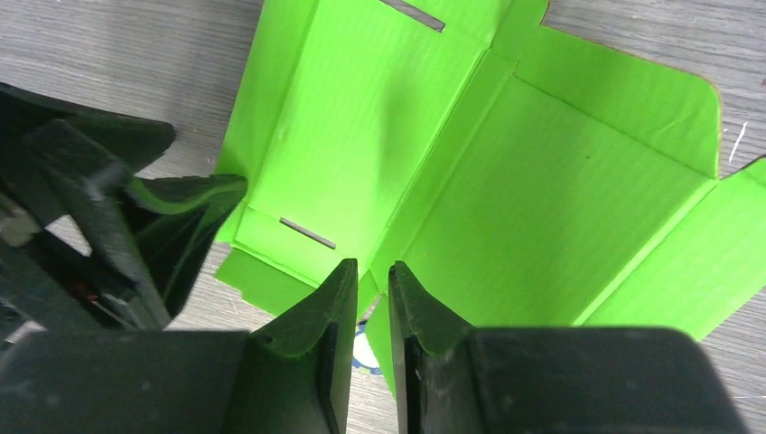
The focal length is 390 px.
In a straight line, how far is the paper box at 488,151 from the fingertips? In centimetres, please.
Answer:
7.2
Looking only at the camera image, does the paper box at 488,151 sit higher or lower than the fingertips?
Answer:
higher
